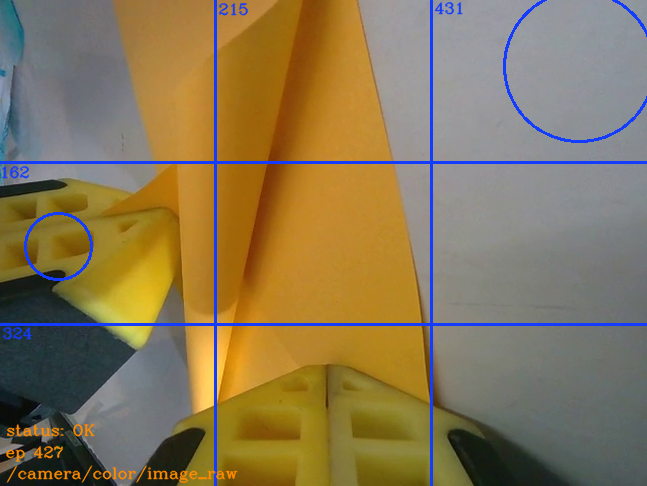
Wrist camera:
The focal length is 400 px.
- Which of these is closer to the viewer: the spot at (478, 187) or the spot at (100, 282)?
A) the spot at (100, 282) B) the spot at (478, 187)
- B
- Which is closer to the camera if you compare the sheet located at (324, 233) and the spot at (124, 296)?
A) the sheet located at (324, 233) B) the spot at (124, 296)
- A
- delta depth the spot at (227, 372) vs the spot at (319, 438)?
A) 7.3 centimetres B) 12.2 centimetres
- A
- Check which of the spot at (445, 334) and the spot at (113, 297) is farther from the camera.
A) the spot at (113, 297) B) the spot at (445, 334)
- A
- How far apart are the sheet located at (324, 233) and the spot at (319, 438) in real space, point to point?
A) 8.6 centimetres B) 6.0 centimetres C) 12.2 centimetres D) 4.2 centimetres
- D
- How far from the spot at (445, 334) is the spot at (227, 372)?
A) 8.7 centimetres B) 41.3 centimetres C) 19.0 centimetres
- A
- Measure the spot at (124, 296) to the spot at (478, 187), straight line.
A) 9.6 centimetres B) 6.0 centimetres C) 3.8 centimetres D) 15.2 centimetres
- A
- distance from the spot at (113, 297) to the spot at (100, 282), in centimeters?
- 0.6 centimetres.
